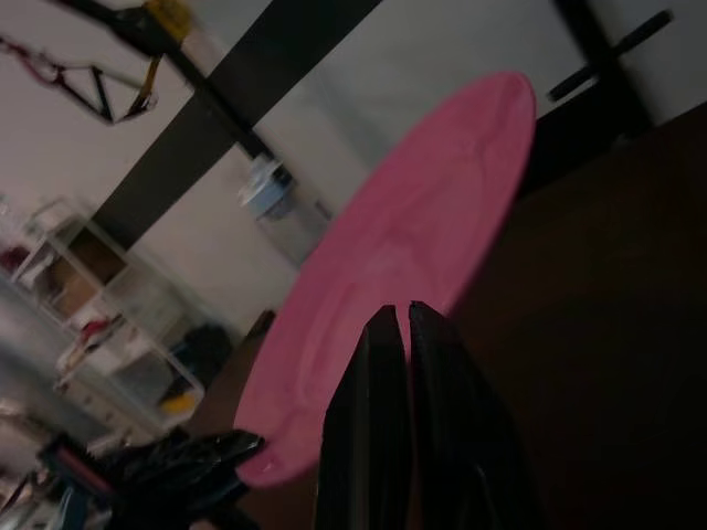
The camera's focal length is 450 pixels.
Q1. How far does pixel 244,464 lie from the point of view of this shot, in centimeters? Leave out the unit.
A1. 20.9

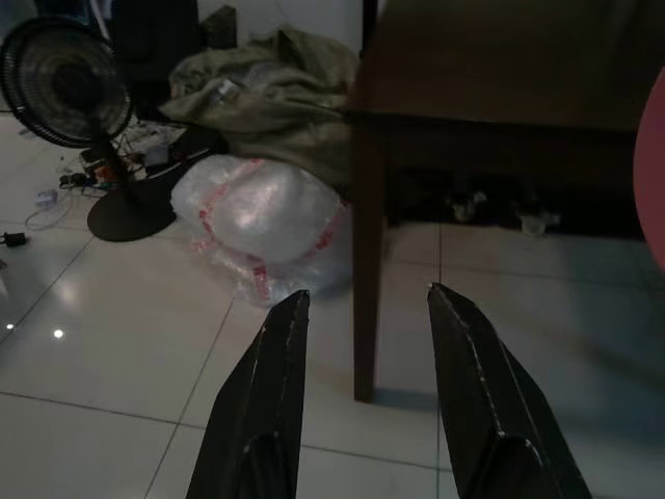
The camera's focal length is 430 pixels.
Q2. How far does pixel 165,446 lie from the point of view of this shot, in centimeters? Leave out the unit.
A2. 88.3

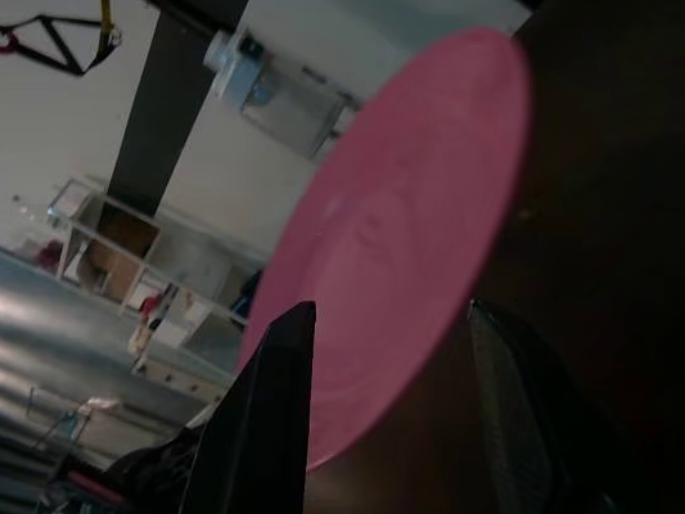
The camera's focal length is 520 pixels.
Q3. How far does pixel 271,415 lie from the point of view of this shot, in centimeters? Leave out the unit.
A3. 7.5

